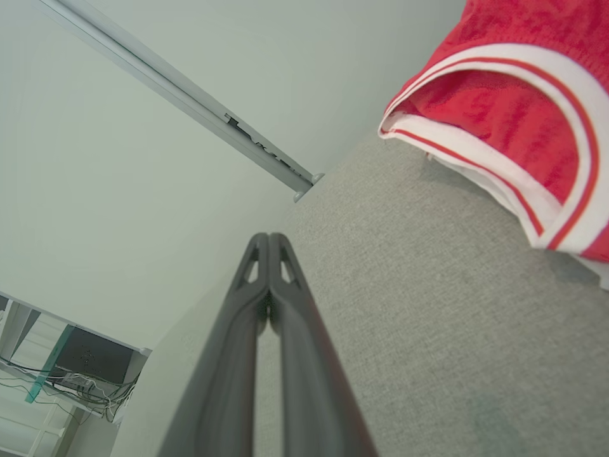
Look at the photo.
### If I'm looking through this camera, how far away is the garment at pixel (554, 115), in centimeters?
16.7 centimeters

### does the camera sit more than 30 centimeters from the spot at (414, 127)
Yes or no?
No

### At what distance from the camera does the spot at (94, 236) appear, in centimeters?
87.9 centimeters

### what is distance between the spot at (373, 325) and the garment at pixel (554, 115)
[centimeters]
16.5 centimeters

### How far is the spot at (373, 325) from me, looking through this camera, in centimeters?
23.3 centimeters

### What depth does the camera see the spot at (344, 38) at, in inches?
23.6 inches

